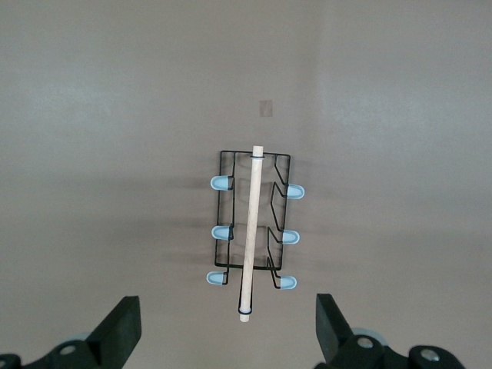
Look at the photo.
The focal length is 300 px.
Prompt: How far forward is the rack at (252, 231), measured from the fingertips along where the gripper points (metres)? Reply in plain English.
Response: In the gripper's forward direction, the gap from the tips to the rack at (252, 231) measures 0.243 m.

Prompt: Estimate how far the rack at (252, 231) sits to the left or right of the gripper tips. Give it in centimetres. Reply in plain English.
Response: The side-to-side move that centers the gripper on the rack at (252, 231) is 1.6 cm to the right.

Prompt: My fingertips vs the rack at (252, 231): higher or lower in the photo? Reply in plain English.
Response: The fingertips are lower in the photo.

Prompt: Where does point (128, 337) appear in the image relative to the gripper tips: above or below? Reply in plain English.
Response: In the image, point (128, 337) is below the gripper tips.

